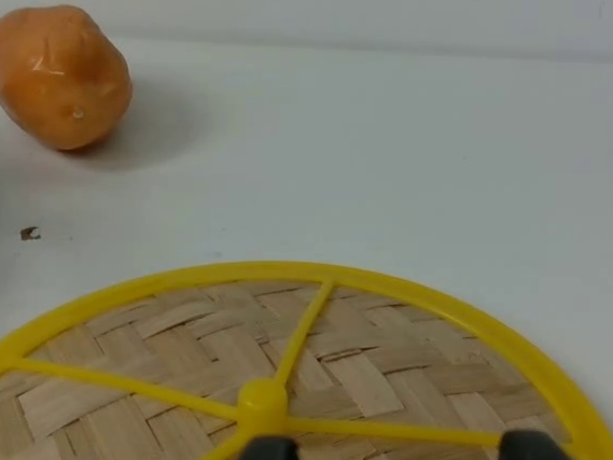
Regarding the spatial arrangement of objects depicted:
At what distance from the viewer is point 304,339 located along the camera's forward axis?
33.2cm

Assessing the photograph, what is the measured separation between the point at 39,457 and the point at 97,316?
75 millimetres

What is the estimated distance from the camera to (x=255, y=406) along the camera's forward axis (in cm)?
28.9

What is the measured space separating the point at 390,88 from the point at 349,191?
109mm

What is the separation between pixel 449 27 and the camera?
22.77 inches

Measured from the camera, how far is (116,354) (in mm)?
330

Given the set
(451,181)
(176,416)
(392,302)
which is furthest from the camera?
(451,181)

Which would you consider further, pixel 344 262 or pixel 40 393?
pixel 344 262

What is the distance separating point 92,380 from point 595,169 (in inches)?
10.62

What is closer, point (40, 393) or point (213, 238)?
point (40, 393)

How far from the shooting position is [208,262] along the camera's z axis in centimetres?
41.1

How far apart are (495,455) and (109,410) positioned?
4.67 inches

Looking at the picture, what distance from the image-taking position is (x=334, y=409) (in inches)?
11.79

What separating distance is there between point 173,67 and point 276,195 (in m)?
0.148

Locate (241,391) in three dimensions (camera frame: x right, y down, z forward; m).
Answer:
(-0.020, 0.049, 0.298)

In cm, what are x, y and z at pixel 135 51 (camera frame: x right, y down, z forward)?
(-10.0, -10.5, 58.6)

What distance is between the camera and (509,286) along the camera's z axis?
0.395 metres

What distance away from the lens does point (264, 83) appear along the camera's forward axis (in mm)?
548

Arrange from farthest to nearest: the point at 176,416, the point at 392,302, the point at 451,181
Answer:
the point at 451,181 > the point at 392,302 > the point at 176,416

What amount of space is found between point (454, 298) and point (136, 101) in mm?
237

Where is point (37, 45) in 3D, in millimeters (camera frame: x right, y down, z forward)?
(-120, -82, 450)

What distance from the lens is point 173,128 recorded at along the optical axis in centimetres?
50.6
